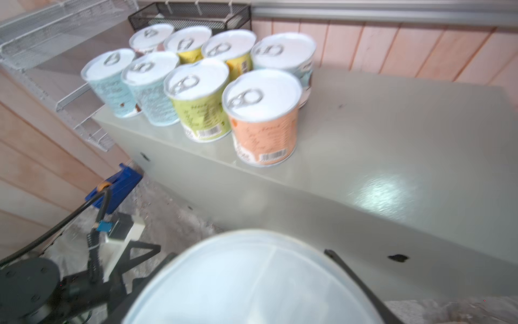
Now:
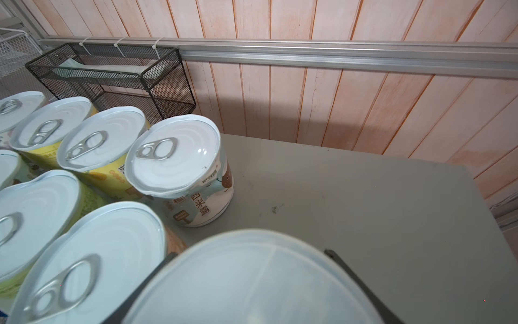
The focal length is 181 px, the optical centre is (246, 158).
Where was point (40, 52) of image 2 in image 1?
[137, 8]
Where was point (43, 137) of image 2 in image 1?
[185, 47]
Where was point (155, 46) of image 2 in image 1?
[231, 3]
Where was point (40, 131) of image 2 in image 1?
[181, 44]
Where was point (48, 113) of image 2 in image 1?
[182, 35]
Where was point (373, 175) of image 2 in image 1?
[420, 91]
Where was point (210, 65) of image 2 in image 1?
[272, 24]
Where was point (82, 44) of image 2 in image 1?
[167, 3]
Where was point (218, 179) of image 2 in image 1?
[308, 74]
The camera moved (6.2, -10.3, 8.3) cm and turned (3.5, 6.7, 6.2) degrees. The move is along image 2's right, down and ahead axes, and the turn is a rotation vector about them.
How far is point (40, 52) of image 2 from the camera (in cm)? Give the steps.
In image 1: (137, 8)
Lens distortion: small, but non-square pixels can throw off triangulation
Depth by eye ~ 41.1 cm
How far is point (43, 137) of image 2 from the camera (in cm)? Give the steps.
In image 1: (185, 47)
Lens distortion: small, but non-square pixels can throw off triangulation
Depth by eye ~ 17.2 cm
